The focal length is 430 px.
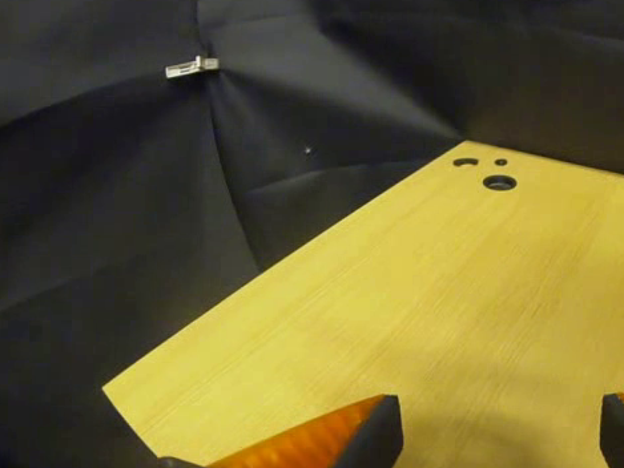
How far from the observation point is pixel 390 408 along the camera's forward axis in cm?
15.6

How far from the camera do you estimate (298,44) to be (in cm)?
72.5

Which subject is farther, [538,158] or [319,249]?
[538,158]

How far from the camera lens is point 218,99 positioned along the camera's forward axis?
765 mm

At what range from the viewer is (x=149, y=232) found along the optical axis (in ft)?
2.609

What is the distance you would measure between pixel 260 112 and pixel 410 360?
0.601 m

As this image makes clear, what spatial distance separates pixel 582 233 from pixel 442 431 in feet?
1.173

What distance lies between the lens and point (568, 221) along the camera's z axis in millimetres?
498

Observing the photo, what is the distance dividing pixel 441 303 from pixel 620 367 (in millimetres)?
198

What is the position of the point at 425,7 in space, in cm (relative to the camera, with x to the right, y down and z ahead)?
(14.2, -40.0, 56.4)

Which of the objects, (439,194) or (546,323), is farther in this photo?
(439,194)

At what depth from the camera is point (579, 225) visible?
486mm

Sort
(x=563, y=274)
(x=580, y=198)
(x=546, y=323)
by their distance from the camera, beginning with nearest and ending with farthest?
(x=546, y=323)
(x=563, y=274)
(x=580, y=198)

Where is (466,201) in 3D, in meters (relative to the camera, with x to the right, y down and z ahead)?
(0.226, -0.055, 0.596)

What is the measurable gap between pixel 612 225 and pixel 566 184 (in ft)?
0.470

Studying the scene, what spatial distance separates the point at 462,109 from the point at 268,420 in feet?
1.994

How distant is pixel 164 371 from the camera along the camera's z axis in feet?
1.360

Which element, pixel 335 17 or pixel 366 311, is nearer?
pixel 366 311

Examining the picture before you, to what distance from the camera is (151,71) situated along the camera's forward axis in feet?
2.204

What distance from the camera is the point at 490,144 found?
27.27 inches

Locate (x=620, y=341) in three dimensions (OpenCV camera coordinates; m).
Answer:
(0.282, 0.126, 0.316)

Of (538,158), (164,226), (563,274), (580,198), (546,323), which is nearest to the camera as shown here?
(546,323)

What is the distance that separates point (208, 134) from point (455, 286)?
1.883 ft
